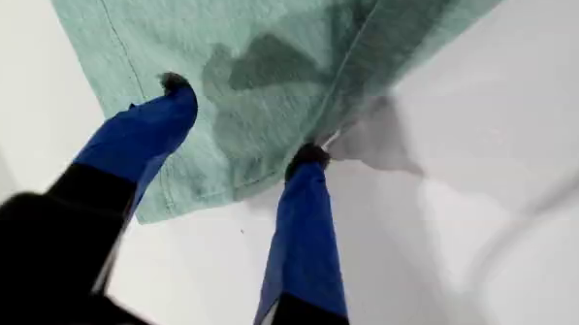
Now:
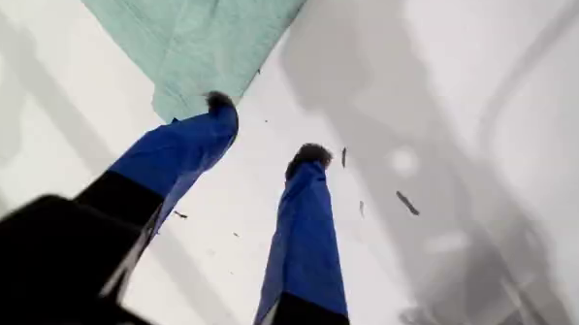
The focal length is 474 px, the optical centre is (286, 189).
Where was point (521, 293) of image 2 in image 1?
out of view
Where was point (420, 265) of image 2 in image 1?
out of view
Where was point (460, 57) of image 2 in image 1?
[515, 294]
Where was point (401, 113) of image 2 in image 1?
[412, 317]
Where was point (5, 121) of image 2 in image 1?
out of view
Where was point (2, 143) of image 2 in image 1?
out of view
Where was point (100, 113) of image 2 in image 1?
[13, 149]
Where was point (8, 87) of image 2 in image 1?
out of view
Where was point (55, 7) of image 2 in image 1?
out of view
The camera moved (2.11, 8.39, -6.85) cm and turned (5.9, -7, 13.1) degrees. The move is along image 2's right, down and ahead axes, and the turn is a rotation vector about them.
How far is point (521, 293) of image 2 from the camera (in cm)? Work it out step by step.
Same point in image 1: out of view, so can't triangulate
Depth ≈ 23.5 cm
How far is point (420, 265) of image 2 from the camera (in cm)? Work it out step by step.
Same point in image 1: out of view, so can't triangulate
Depth ≈ 25.4 cm
